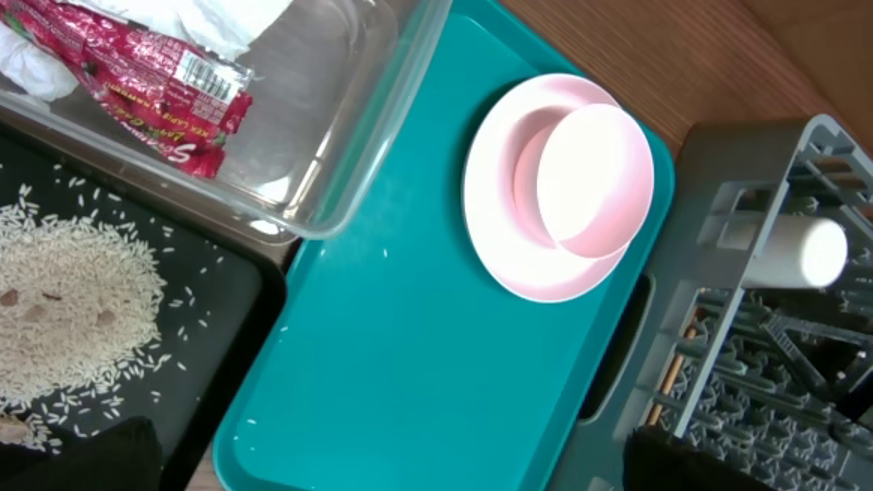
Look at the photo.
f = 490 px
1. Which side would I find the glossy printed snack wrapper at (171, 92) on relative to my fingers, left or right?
Left
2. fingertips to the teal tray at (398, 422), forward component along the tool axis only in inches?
9.2 inches
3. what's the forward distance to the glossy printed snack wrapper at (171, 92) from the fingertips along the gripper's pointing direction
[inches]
8.5 inches
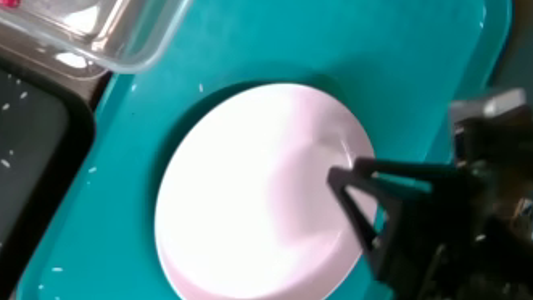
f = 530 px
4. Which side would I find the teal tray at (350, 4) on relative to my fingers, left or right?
Right
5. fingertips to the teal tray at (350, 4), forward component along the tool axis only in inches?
13.2 inches
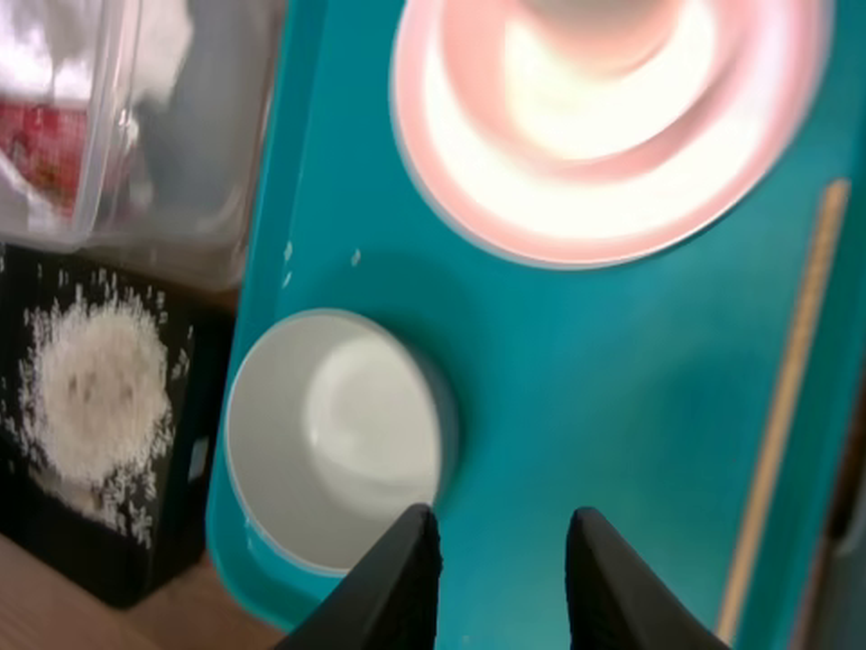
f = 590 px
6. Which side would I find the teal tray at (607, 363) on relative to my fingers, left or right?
Right
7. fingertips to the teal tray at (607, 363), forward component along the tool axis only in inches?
6.5 inches
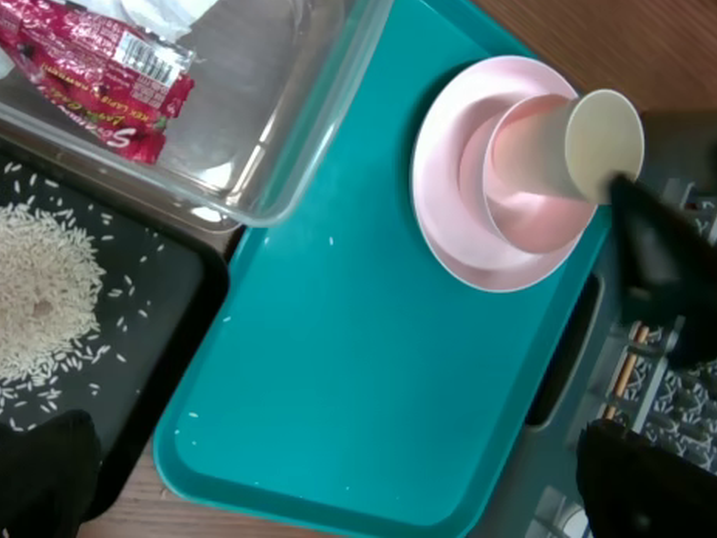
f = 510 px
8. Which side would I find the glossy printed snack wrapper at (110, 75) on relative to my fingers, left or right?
Left
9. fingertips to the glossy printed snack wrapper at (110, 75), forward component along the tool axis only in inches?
8.5 inches
